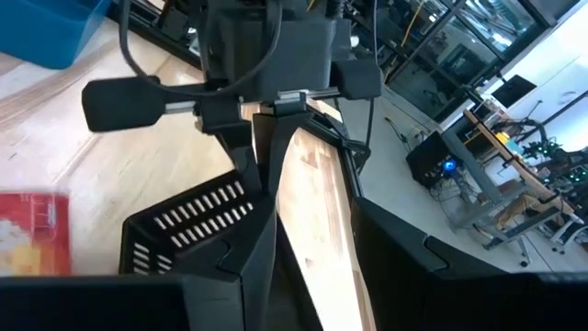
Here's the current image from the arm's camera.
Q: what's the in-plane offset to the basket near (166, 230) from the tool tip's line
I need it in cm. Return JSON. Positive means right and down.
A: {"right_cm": -10.5, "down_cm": 6.8}
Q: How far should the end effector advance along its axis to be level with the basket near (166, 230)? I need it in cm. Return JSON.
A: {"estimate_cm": 9.5}
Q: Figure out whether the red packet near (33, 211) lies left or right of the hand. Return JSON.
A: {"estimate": "left"}
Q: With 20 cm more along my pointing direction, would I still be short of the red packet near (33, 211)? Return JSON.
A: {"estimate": false}
